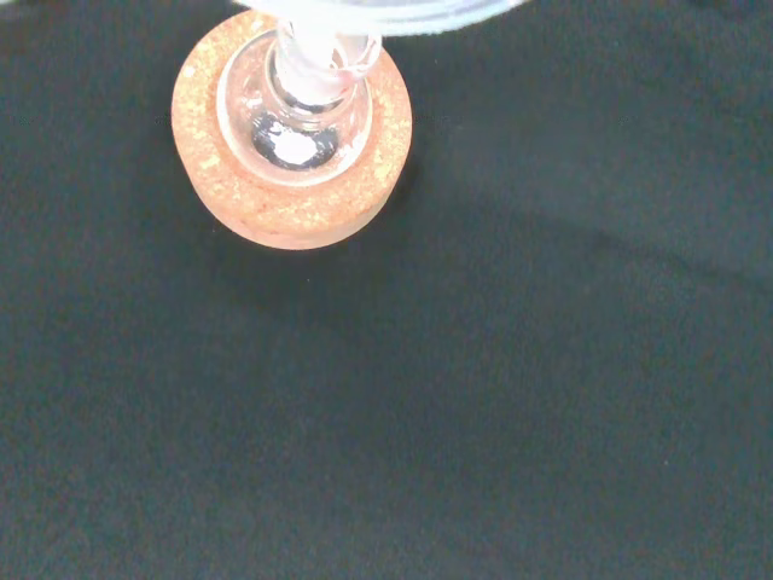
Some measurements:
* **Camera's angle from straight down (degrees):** 12°
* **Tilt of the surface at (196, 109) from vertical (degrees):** 78°
